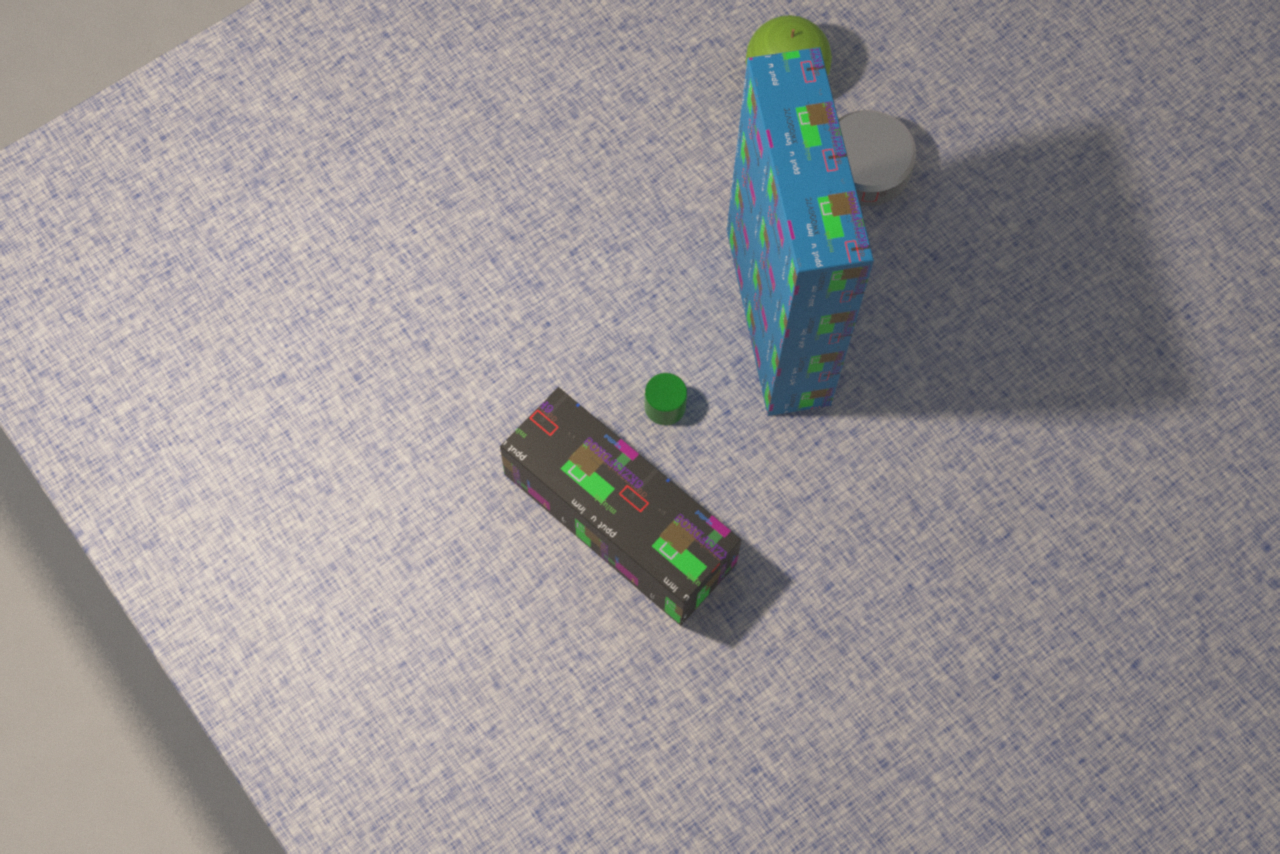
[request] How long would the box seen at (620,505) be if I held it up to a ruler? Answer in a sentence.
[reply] It measures roughly 0.21 m.
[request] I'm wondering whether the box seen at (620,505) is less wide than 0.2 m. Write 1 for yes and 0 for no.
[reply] 1
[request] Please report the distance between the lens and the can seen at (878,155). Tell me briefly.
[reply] Estimated at 1.64 m.
